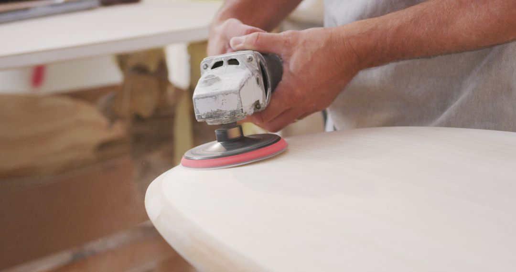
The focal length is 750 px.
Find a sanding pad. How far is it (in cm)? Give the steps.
Pixel: (233, 149)
Edges: (181, 160), (284, 141)
Apparent size = √((284 - 181)² + (160 - 141)²) = 105 px
Real size ≈ 12.5 cm
Depth = focal length × real size / apparent size = 750 × 12.5 / 105 = 89.3 cm
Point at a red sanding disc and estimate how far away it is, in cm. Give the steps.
Pixel: (237, 157)
Edges: (182, 164), (285, 148)
Apparent size = √((285 - 182)² + (164 - 148)²) = 104 px
Real size ≈ 12.1 cm
Depth = focal length × real size / apparent size = 750 × 12.1 / 104 = 87.3 cm
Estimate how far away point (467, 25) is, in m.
0.894
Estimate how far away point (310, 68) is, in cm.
98.1
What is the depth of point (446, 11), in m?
0.909
